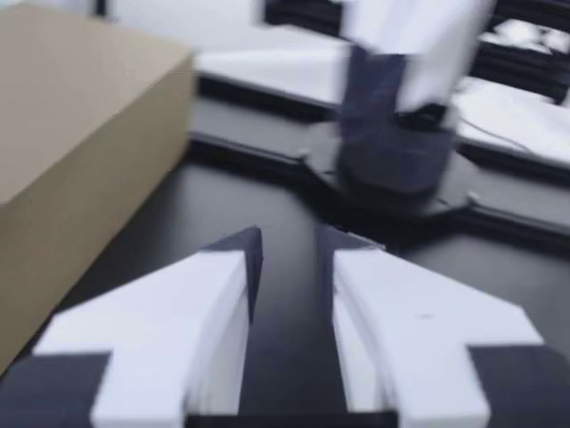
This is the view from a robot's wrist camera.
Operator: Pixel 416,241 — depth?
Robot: Pixel 416,241 sits about 55.9 cm away.
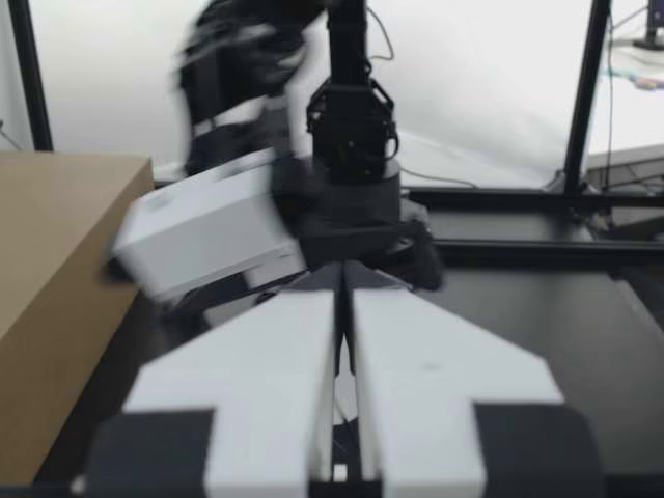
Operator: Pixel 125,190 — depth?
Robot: Pixel 125,190 sits about 64.1 cm away.
